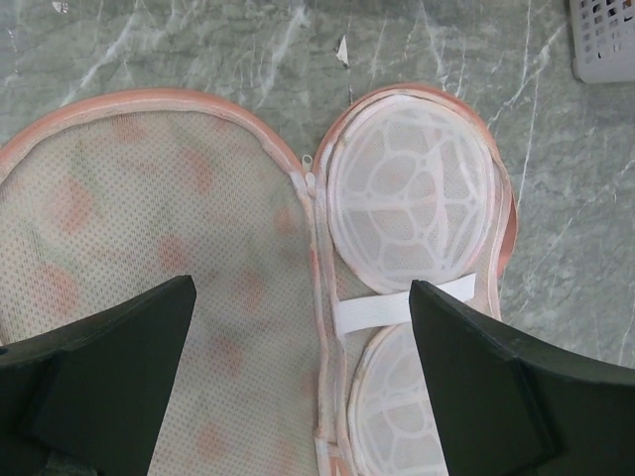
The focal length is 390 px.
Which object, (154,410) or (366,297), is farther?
(366,297)

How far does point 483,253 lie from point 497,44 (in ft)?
0.638

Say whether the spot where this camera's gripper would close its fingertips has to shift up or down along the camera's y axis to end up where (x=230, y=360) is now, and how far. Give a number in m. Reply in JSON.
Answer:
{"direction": "down", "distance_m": 0.059}

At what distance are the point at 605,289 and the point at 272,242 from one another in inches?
15.58

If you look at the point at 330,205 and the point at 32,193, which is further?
the point at 330,205

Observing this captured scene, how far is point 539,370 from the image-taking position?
66 millimetres

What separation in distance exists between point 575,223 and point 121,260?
1.408ft

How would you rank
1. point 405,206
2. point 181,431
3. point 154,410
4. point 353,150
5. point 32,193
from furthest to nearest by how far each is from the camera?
point 405,206
point 353,150
point 181,431
point 32,193
point 154,410

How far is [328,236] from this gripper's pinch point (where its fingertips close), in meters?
0.118

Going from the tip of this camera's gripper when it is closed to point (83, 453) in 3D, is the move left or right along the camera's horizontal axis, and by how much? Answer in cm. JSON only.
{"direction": "left", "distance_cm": 4.3}

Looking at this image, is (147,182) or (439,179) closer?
(147,182)

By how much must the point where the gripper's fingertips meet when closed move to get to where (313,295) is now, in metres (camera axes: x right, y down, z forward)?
(0.004, 0.020, 0.119)

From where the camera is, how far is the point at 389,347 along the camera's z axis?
291 millimetres

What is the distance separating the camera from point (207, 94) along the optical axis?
9.46 inches

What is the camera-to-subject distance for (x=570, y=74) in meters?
0.398

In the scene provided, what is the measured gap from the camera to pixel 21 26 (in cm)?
20.3

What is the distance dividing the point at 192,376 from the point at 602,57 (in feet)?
1.505

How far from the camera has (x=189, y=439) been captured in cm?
23.6

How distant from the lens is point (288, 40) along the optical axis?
0.267 metres

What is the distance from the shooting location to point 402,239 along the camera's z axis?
0.300 metres

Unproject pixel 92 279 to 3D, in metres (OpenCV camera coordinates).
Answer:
(-0.127, 0.022, 0.219)

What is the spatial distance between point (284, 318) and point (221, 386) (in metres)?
0.058

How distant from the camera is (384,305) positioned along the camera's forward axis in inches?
10.93

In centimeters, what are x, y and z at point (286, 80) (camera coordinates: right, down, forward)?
(-2.1, -11.0, 26.7)

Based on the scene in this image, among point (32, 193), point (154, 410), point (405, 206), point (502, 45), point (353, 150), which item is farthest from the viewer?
point (502, 45)

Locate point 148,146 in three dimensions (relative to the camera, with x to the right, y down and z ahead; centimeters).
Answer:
(-10.0, -5.6, 23.0)

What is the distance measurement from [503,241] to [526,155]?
101 mm
